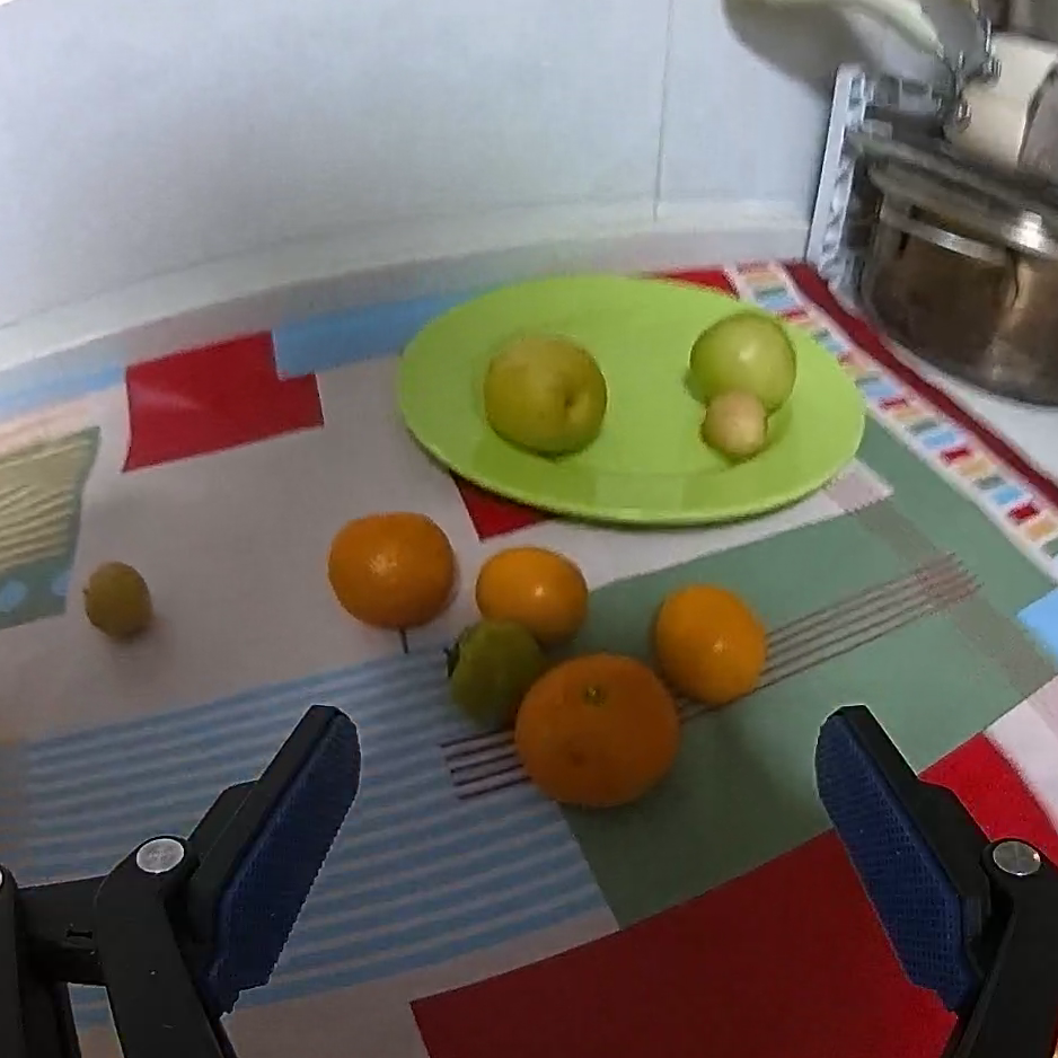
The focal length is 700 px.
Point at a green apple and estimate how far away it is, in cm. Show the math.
Position in the image: (543, 387)
Endpoints: (483, 395), (606, 395)
Span in pixels = 606 - 483 = 123 px
Physical span ≈ 4.9 cm
Distance from the camera = focal length * physical span / span in pixels = 700 * 4.9 / 123 = 27.9 cm
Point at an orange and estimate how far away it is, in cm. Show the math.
Position in the image: (599, 722)
Endpoints: (514, 730), (678, 730)
Span in pixels = 678 - 514 = 164 px
Physical span ≈ 4.2 cm
Distance from the camera = focal length * physical span / span in pixels = 700 * 4.2 / 164 = 17.9 cm
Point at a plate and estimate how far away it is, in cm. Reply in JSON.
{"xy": [649, 468], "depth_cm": 28.7}
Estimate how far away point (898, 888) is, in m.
0.075
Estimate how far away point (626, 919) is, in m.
0.154
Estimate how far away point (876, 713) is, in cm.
20.3
